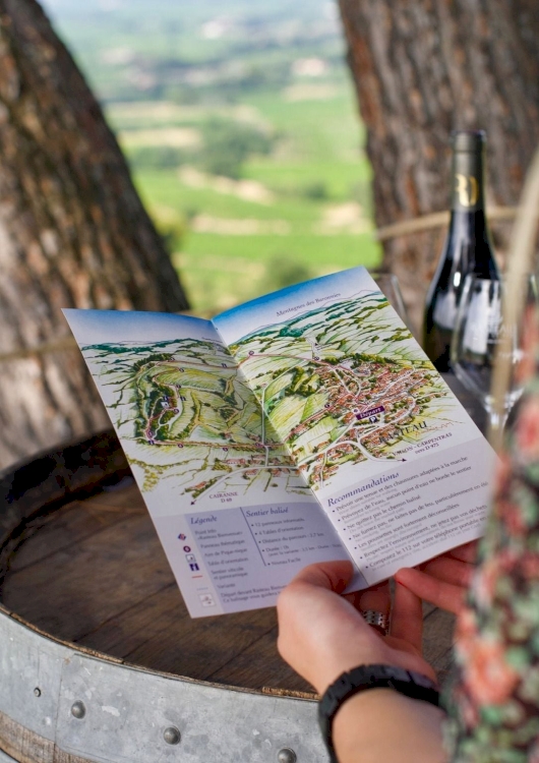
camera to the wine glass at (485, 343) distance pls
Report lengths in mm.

1116 mm.

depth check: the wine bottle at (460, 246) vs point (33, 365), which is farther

Point (33, 365).

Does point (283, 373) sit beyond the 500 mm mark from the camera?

Yes.

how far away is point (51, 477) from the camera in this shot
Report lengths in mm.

1130 mm.

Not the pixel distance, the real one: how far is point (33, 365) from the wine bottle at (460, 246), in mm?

610 mm.

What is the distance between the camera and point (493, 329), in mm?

1112 mm.

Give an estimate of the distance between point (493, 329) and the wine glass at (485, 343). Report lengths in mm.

14 mm.

